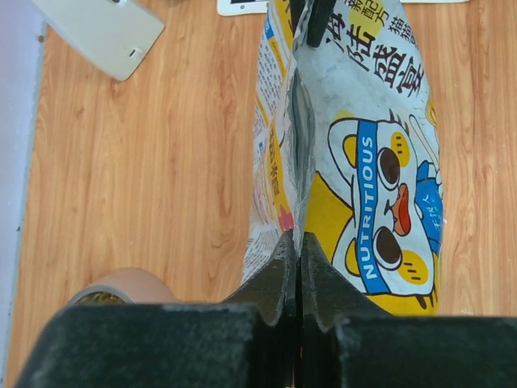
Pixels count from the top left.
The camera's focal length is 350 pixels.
Compared with the jaws, the pet food bag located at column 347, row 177 is off to the right.
For the fingertips to be even with the pet food bag, the arm must advance four centimetres.
